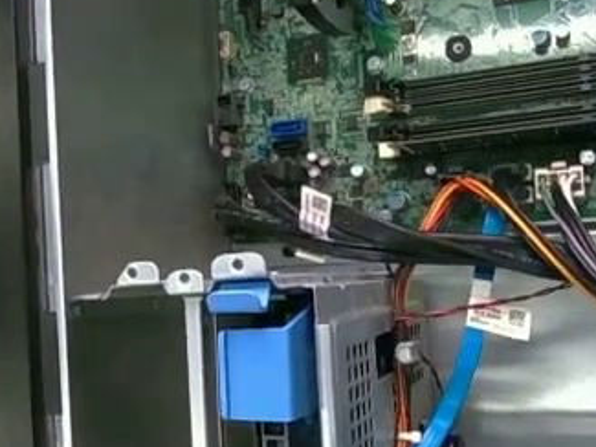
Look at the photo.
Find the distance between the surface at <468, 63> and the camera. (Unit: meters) Along the camera's viewing axis, the surface at <468, 63> is 0.330 m out.
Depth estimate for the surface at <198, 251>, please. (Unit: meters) The z-distance from the camera to the surface at <198, 251> is 0.338 m.
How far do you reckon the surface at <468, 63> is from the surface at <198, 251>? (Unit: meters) The actual distance between the surface at <468, 63> and the surface at <198, 251> is close to 0.149 m.
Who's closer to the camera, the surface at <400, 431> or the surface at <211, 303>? Of the two, the surface at <400, 431> and the surface at <211, 303>, the one nearest the camera is the surface at <211, 303>.
